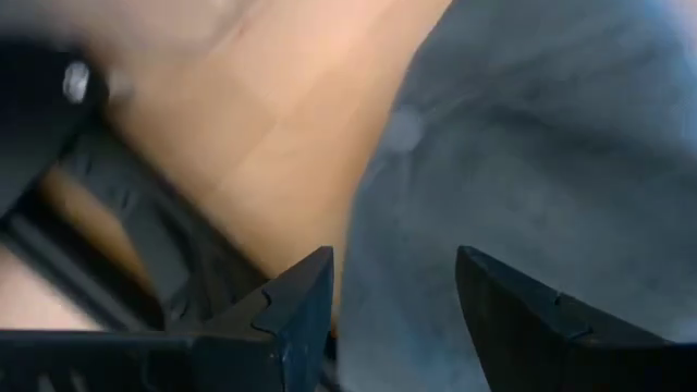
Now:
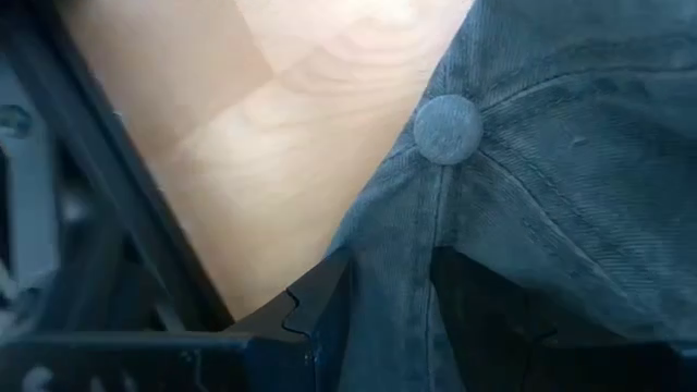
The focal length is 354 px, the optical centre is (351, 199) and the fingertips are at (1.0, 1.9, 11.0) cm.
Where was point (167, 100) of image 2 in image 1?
[205, 158]
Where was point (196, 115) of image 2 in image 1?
[227, 161]
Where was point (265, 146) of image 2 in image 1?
[281, 169]
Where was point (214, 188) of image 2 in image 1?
[252, 208]
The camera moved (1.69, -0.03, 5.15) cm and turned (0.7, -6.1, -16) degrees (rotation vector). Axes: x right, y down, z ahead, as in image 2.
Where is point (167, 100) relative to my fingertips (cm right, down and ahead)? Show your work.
Match in image 1: (205, 158)
Lens distortion: small
Without the rotation = (205, 158) rotated by (-0.7, 6.1, 16) degrees = (263, 132)
Shift in x = 263 - 167 = 96 px
Pixels from centre = 263 - 351 = -88 px
Depth = (focal length · move right - pixels from centre · move ahead) / shift = (354 · 1.69 - (-88) · 5.15) / 96 = (598.26 - (-453.2)) / 96 = 1051.46 / 96 = 11.0 cm
Right of the camera = (x - centre x) · depth / focal length = (167 - 351) · 11.0 / 354 = -5.7 cm
Down from the camera = (y - centre y) · depth / focal length = (100 - 199) · 11.0 / 354 = -3.1 cm
From the fingertips = (right, down, depth) - fingertips = (-5.7, -3.1, 11.0) - (1.0, 1.9, 11.0) = (-6.7, -5.0, 0.0) cm
Would the fingertips close on that exact spot? no
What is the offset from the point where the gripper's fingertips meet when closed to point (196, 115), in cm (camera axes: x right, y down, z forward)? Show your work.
Match in image 1: (227, 161)
Lens distortion: small
Without the rotation = (227, 161) rotated by (-0.7, 6.1, 16) degrees = (282, 140)
Shift in x = 282 - 196 = 86 px
Pixels from centre = 282 - 351 = -69 px
Depth = (focal length · move right - pixels from centre · move ahead) / shift = (354 · 1.69 - (-69) · 5.15) / 86 = (598.26 - (-355.35)) / 86 = 953.61 / 86 = 11.1 cm
Right of the camera = (x - centre x) · depth / focal length = (196 - 351) · 11.1 / 354 = -4.9 cm
Down from the camera = (y - centre y) · depth / focal length = (115 - 199) · 11.1 / 354 = -2.6 cm
From the fingertips = (right, down, depth) - fingertips = (-4.9, -2.6, 11.1) - (1.0, 1.9, 11.0) = (-5.9, -4.5, 0.1) cm
Would the fingertips close on that exact spot? no
